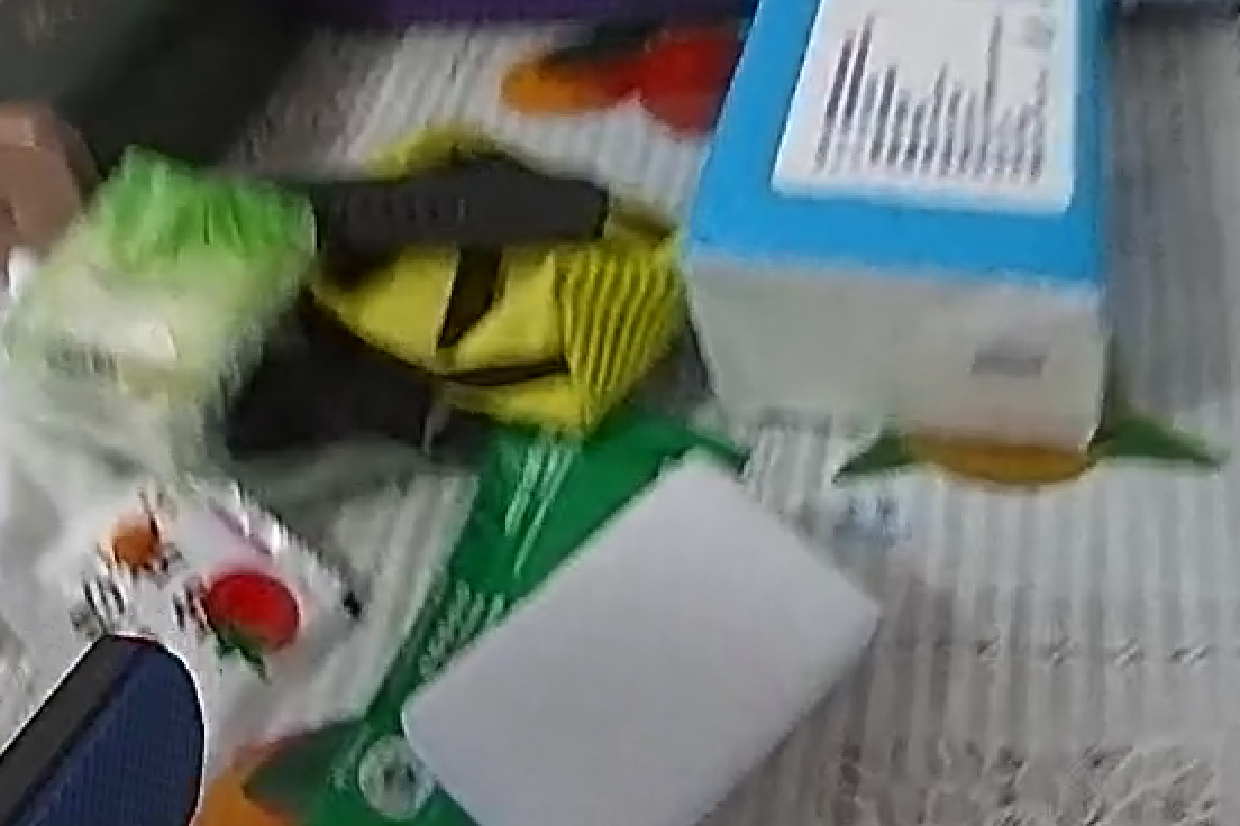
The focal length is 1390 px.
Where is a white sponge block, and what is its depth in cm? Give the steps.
Location: (668, 658)
Edges: (546, 583), (743, 779)
Size in pixels = sqrt((743 - 546)^2 + (779 - 583)^2) = 278 px
Real size ≈ 5.1 cm
Distance = focal length * real size / size in pixels = 1390 * 5.1 / 278 = 25.5 cm
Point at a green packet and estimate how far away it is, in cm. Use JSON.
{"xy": [542, 497], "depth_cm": 29.7}
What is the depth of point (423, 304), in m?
0.33
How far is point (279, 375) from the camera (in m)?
0.31
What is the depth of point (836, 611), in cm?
25.1
